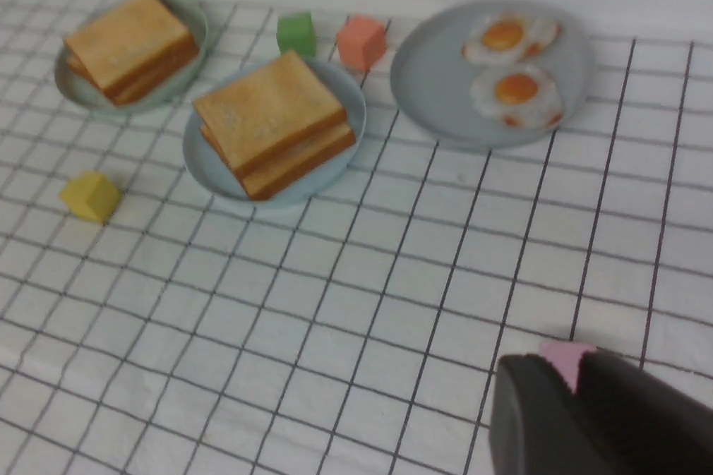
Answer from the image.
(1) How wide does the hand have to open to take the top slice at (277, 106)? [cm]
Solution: Maybe 11.5 cm.
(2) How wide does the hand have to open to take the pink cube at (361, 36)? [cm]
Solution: Maybe 5.2 cm.
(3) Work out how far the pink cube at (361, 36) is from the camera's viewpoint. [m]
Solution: Looks like 0.650 m.
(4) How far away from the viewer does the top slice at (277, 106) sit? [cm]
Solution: Its depth is about 61.0 cm.
